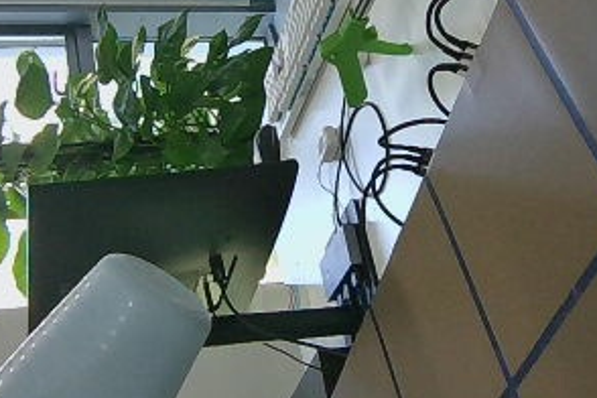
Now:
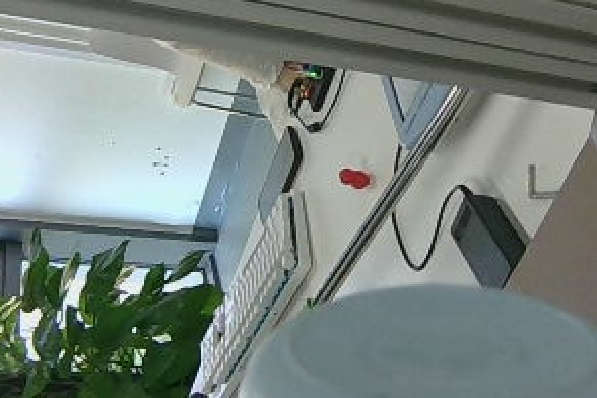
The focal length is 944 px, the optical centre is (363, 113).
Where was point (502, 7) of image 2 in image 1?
out of view
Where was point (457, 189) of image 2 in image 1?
out of view
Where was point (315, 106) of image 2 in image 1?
out of view
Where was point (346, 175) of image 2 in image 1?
out of view
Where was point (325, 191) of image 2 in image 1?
out of view
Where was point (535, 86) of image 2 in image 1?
out of view
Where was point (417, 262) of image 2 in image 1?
out of view
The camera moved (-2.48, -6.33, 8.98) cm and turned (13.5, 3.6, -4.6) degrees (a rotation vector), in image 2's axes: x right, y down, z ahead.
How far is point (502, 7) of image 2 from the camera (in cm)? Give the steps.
Same point in image 1: out of view, so can't triangulate
Estimated depth ≈ 51.3 cm
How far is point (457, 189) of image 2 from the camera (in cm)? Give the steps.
Same point in image 1: out of view, so can't triangulate
Estimated depth ≈ 91.3 cm
